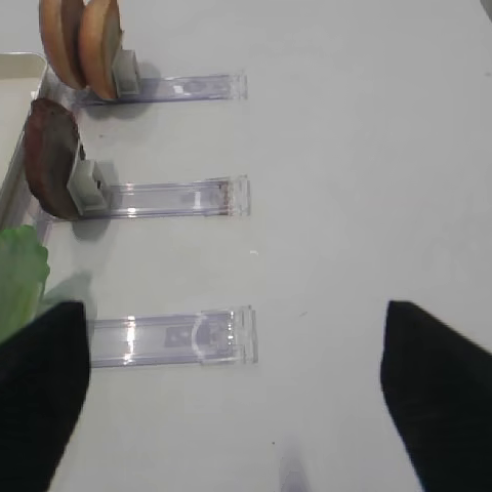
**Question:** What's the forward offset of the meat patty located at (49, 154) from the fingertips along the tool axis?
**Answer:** About 9.6 in, forward only.

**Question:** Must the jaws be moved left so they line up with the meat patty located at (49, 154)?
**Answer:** yes

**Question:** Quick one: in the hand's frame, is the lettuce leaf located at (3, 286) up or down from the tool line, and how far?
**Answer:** The gripper's vertical error to the lettuce leaf located at (3, 286), expressed in its own frame, is 2.6 in down.

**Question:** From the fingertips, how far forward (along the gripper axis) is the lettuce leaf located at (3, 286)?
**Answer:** The lettuce leaf located at (3, 286) is 5.9 in ahead.

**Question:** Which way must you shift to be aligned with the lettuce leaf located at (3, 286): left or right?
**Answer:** I'd say left.

